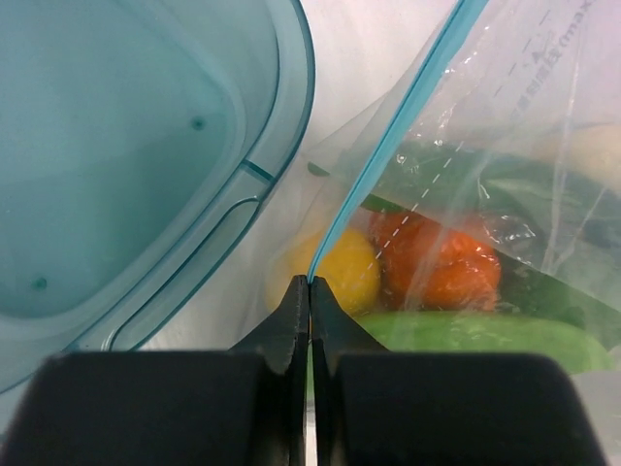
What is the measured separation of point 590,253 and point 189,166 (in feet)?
0.92

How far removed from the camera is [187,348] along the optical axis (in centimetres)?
22.3

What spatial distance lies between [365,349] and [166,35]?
0.23 metres

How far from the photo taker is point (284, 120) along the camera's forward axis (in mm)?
161

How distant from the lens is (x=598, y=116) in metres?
0.27

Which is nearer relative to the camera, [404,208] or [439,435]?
[439,435]

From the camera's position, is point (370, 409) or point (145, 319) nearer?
point (370, 409)

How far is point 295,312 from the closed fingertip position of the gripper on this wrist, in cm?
4.4

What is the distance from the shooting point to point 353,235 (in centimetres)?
22.6

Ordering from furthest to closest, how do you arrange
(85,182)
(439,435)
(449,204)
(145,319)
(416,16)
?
(416,16)
(449,204)
(85,182)
(145,319)
(439,435)

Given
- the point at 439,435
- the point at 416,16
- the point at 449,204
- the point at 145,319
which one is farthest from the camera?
the point at 416,16

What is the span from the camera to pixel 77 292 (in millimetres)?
214

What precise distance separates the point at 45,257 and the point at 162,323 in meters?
0.11

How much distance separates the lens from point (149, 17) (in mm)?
229

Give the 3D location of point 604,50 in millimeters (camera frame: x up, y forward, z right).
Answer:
(137, 277, 214)

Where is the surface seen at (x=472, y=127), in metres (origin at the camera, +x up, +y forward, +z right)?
(0.075, 0.258, 0.107)

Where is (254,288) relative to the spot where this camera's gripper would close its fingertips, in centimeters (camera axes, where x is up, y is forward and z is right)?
(-1.2, 8.3, -3.5)

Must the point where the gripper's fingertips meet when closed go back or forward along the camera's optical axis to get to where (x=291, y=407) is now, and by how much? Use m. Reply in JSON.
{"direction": "back", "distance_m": 0.099}

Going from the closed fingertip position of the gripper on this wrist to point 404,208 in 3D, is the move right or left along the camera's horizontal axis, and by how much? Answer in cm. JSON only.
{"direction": "right", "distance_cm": 5.9}

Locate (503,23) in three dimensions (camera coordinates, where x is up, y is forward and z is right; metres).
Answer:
(0.153, 0.269, 0.135)

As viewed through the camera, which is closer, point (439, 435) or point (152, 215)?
point (439, 435)

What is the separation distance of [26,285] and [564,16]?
39.4 centimetres

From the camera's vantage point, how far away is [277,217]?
23.9 centimetres

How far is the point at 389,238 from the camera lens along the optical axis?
0.23m

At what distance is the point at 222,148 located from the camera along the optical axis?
236 millimetres

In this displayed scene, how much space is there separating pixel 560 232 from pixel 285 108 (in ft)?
0.71

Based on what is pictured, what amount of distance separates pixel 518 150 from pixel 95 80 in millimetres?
277
